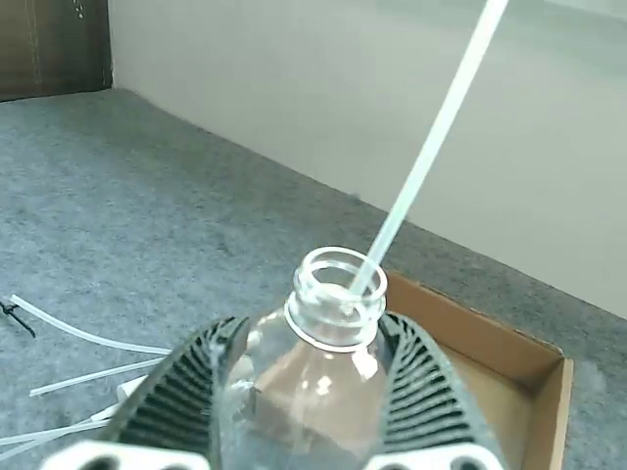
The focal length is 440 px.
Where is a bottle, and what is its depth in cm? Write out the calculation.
Position in the image: (304, 392)
Edges: (238, 358), (390, 358)
Size in the image = 390 - 238 = 152 px
Actual size ≈ 3.5 cm
Distance = focal length · actual size / size in the image = 440 · 3.5 / 152 = 10.1 cm
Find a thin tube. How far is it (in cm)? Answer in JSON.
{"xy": [29, 307], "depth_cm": 30.9}
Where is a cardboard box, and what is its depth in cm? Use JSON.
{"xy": [519, 376], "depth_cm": 32.2}
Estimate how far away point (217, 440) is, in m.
0.084
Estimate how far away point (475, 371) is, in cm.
32.9
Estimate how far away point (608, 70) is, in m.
0.361
